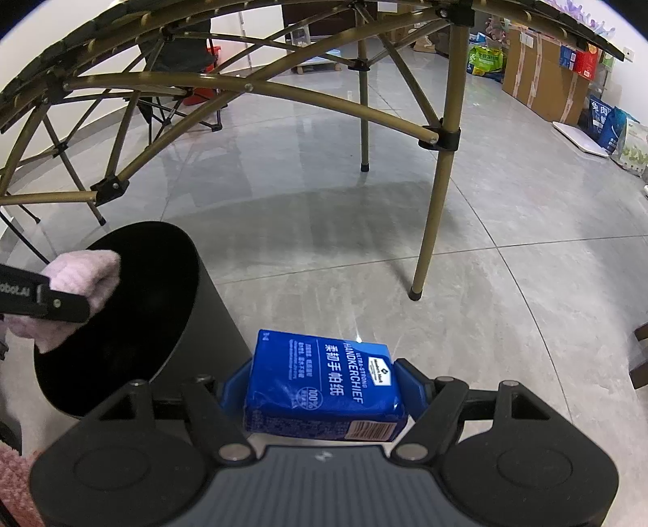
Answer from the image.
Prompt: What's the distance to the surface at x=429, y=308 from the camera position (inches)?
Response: about 20.6 inches

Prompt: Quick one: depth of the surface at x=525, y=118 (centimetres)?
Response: about 112.1 centimetres

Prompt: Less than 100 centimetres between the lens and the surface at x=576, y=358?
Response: yes

